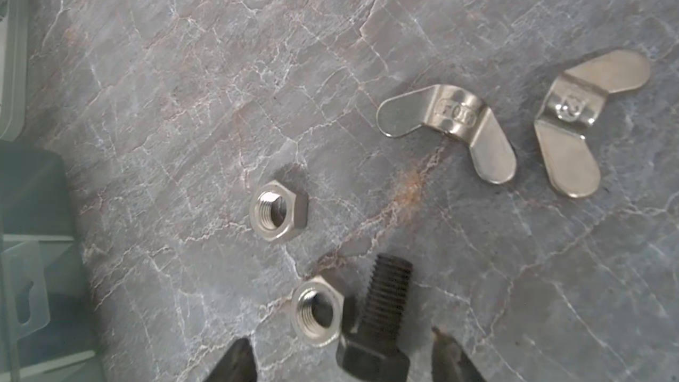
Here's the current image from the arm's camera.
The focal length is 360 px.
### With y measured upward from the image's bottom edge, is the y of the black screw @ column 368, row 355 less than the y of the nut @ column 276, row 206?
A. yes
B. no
A

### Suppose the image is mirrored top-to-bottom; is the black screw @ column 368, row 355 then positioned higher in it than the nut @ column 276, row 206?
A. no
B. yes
B

